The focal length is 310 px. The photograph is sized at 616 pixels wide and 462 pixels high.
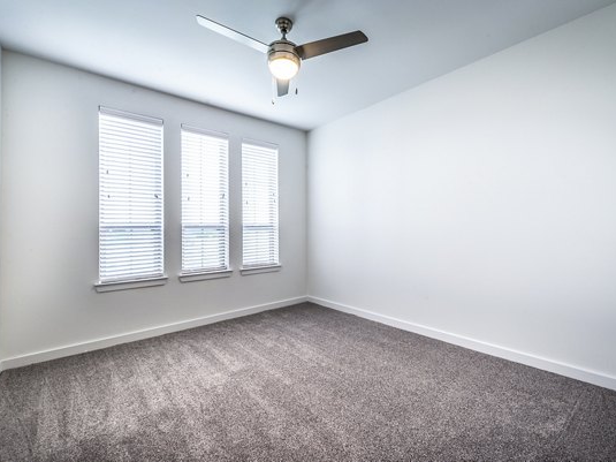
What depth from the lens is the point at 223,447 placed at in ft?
5.57

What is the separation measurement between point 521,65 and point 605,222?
1.47 metres

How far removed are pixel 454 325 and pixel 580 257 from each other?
4.12 feet

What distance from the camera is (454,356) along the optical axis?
9.47 feet

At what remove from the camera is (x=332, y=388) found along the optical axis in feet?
7.61

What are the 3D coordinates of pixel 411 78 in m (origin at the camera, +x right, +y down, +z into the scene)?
(1.10, -1.61, 3.27)

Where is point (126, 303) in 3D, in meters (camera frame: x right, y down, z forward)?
(-1.92, 0.76, 3.21)

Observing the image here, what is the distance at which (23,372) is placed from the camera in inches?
100

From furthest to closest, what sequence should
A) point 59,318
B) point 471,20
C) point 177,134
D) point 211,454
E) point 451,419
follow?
point 177,134
point 59,318
point 471,20
point 451,419
point 211,454

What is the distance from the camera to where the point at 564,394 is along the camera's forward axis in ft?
7.35

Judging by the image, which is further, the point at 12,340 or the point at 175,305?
the point at 175,305

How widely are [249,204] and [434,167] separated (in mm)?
2386

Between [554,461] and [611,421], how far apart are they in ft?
2.28

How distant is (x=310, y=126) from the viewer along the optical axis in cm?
467

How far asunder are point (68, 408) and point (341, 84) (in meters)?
3.65

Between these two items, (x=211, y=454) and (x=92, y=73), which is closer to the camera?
(x=211, y=454)

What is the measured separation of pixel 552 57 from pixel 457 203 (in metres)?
1.38

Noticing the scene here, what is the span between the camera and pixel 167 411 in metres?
2.03

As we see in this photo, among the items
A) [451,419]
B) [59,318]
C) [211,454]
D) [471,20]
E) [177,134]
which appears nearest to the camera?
[211,454]

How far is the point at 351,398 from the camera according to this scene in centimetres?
219

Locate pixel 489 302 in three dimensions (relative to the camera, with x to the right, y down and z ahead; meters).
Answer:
(1.72, 0.68, 2.94)

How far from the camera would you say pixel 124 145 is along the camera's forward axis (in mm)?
3188

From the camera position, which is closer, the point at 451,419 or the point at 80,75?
the point at 451,419
